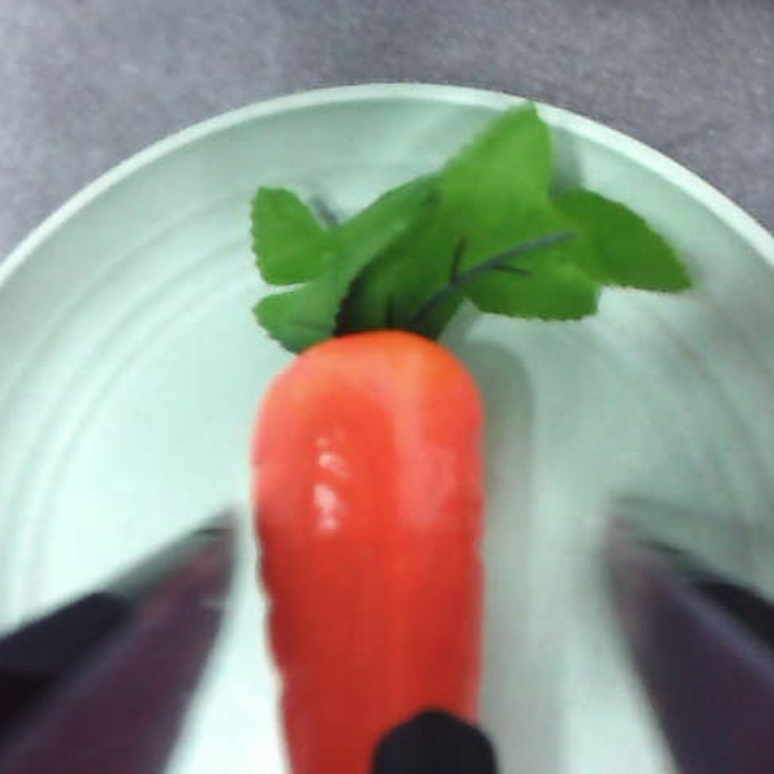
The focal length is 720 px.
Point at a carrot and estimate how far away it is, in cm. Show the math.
Location: (370, 518)
Opposite edges: (260, 553), (479, 553)
Span in the image = 479 - 260 = 219 px
Physical span ≈ 3.7 cm
Distance from the camera = focal length * physical span / span in the image = 720 * 3.7 / 219 = 12.2 cm
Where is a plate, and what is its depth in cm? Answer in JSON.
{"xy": [71, 403], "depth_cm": 17.1}
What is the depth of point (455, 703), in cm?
11.3
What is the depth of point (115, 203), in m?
0.16
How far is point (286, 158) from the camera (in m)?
0.16
